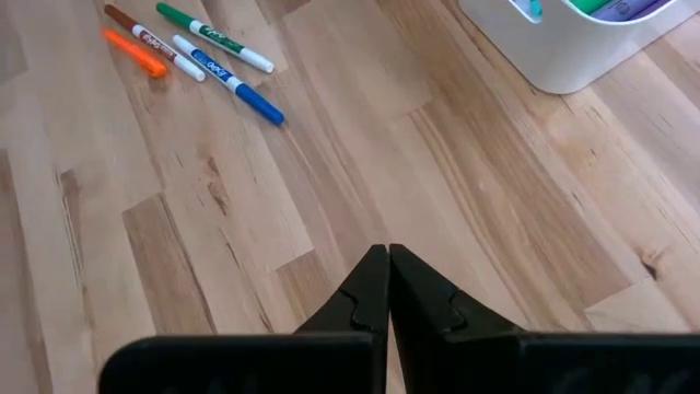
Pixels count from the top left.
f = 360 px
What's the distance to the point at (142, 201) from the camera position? Its depth is about 0.281 m.
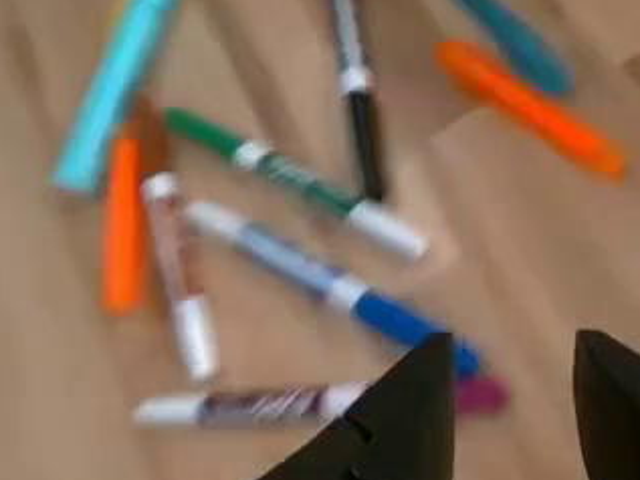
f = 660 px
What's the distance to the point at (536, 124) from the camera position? Its depth is about 0.228 m.
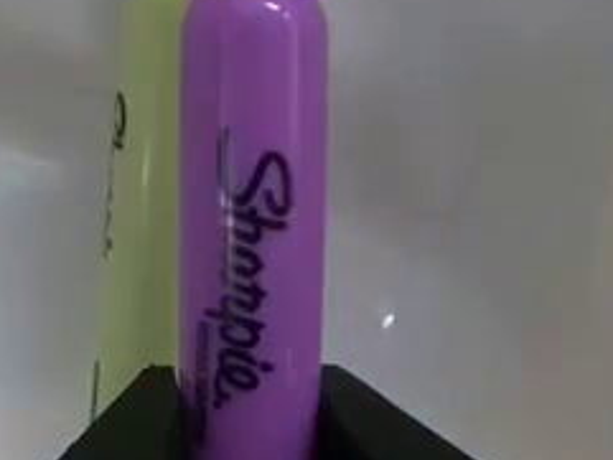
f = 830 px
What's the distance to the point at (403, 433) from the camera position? Its depth is about 0.084 m.
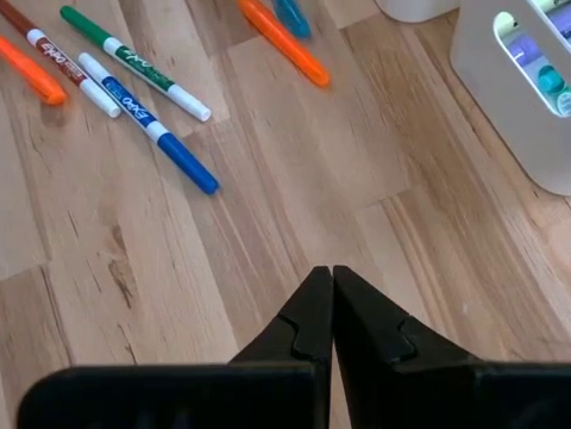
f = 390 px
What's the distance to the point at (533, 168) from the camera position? Its depth is about 0.208 m.
